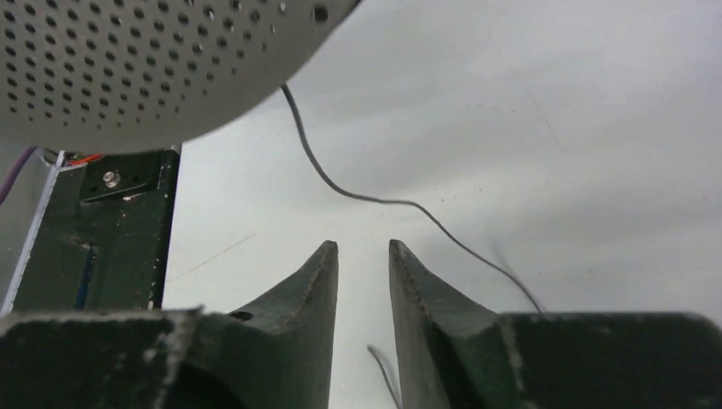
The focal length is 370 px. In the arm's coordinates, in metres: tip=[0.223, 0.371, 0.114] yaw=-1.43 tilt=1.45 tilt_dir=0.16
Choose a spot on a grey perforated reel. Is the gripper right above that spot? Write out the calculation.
Grey perforated reel: pixel (131, 72)
Spot straight below the gripper: (389, 315)
Gap right in the picture: about -0.045 m
Gap up in the picture: about 0.011 m
Picture right, in the arm's axes = (cos(yaw), sin(yaw)) = (cos(-1.43), sin(-1.43)) = (0.140, -0.990)
Picture up, in the arm's axes = (-sin(yaw), cos(yaw)) = (0.990, 0.140)
Move = gap right * picture right + gap up * picture up = -0.045 * (0.140, -0.990) + 0.011 * (0.990, 0.140) = (0.005, 0.046) m
New position = tip + move = (0.223, 0.371) + (0.005, 0.046) = (0.228, 0.417) m
Length of the move = sqrt(0.005^2 + 0.046^2) = 0.046 m
Lined up (within 0.02 m)? 0.046 >= 0.02, so no
